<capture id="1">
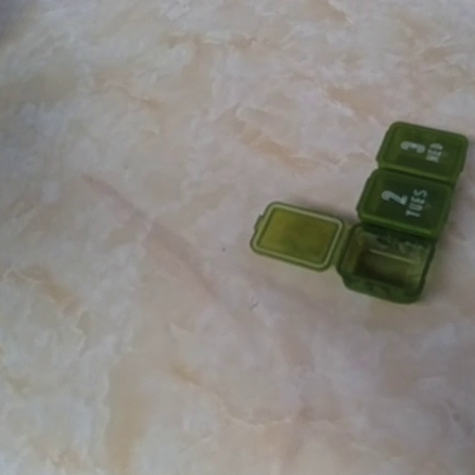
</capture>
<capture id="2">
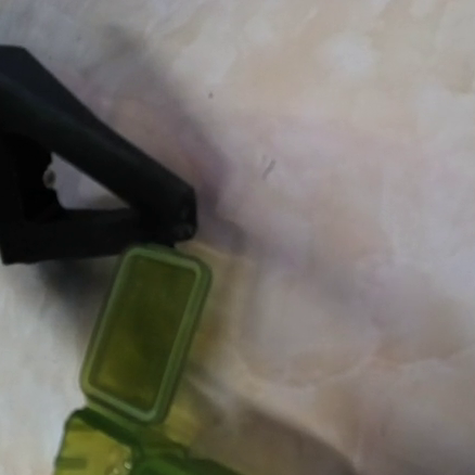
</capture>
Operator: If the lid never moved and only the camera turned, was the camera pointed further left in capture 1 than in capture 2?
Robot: Yes.
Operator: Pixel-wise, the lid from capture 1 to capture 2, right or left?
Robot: Left.
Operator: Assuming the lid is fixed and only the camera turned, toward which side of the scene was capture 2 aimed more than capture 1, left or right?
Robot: Right.
